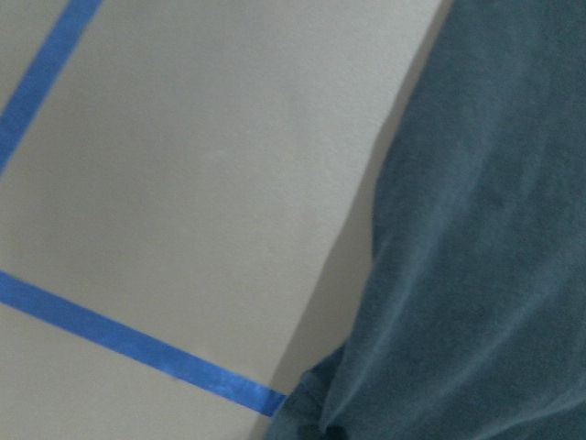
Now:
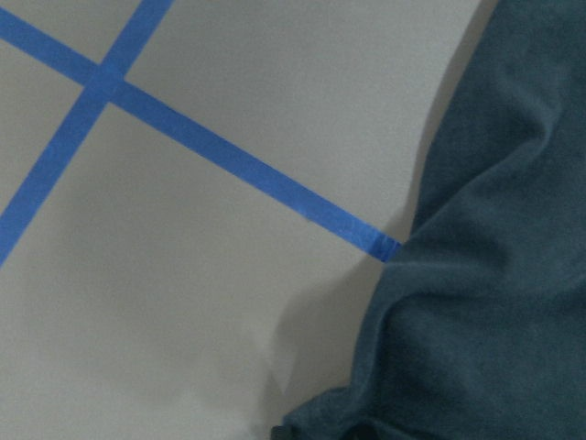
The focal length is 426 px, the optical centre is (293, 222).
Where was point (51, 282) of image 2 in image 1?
out of view
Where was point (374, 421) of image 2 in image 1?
out of view
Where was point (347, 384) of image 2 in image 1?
out of view
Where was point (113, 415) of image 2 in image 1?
out of view
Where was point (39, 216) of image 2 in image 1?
out of view
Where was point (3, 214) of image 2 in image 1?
out of view
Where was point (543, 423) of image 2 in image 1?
out of view
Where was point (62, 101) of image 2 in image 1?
out of view
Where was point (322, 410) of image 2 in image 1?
out of view
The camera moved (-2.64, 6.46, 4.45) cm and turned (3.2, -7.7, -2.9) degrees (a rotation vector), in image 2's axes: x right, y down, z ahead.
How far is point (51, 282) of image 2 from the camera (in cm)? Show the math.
Match in image 1: out of view, so can't triangulate
Estimated depth ≈ 15.6 cm
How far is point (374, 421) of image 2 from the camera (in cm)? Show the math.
Match in image 1: out of view, so can't triangulate
Estimated depth ≈ 15.9 cm
